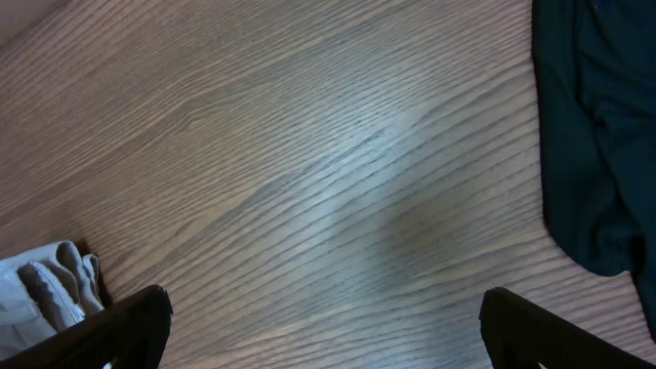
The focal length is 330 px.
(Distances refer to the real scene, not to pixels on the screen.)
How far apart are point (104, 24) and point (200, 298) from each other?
0.284 m

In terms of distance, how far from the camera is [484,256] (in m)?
0.259

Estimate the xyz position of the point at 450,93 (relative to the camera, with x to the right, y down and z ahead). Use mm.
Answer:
(100, -71, 264)

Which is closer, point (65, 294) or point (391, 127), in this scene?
point (391, 127)

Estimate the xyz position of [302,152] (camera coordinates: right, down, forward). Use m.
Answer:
(-0.019, -0.027, 0.287)

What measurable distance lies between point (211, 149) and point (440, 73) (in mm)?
207

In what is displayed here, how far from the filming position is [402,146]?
0.888ft

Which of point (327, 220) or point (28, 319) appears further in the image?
point (28, 319)

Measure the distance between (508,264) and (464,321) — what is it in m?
0.056

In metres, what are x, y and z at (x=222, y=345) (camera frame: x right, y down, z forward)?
(-0.093, 0.149, 0.302)

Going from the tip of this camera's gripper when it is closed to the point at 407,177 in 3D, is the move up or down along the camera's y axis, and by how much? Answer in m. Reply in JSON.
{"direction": "up", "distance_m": 0.039}

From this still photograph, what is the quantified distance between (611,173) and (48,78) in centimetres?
50.2

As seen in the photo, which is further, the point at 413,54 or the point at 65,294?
the point at 65,294

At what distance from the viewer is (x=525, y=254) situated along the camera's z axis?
253 millimetres

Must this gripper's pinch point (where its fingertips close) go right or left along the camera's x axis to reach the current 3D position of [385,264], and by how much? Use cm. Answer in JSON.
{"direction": "right", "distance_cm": 5.0}

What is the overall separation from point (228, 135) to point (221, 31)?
0.096 m

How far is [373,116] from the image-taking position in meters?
0.275

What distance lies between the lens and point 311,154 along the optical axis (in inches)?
11.23

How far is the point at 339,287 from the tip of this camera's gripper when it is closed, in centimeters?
19.4

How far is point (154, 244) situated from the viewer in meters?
0.315

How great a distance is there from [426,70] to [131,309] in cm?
25.8

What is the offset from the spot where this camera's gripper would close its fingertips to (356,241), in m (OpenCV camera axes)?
(0.026, 0.014, 0.183)

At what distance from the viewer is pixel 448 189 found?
0.264m

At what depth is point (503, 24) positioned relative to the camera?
25.6 centimetres

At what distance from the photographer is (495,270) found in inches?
10.13
